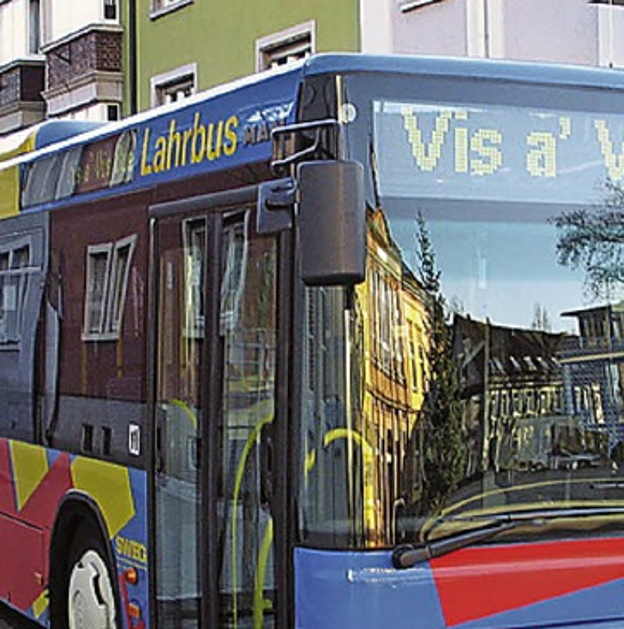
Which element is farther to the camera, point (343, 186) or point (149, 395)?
point (149, 395)

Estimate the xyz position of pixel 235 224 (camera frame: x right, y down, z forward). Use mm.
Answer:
(-295, -345, 6753)

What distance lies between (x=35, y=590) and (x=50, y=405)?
0.96 meters

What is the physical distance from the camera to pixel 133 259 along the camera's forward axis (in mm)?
7846

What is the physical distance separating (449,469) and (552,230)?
94cm

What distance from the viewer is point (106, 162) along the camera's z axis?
27.5ft

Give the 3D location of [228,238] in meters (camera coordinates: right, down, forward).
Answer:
(-0.32, -0.29, 6.81)

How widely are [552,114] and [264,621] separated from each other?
209cm

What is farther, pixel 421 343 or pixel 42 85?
pixel 42 85

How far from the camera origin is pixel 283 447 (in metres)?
6.04

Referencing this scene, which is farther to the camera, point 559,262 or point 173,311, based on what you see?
point 173,311

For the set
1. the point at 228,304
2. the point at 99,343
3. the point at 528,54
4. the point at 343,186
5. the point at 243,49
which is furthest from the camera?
the point at 243,49

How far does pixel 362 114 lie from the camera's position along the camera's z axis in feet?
19.5

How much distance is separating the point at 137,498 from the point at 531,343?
7.60 feet

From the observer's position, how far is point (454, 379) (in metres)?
5.95

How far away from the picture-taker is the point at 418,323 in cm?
593

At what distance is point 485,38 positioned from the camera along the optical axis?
2341cm

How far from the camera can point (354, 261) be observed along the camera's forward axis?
569 cm

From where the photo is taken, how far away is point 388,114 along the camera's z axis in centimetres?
597

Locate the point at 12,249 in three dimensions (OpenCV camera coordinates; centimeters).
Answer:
(-167, -37, 986)

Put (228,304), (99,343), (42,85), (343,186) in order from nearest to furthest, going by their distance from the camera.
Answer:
(343,186)
(228,304)
(99,343)
(42,85)

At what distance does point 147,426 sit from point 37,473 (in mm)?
1801

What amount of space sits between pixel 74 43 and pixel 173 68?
149 inches
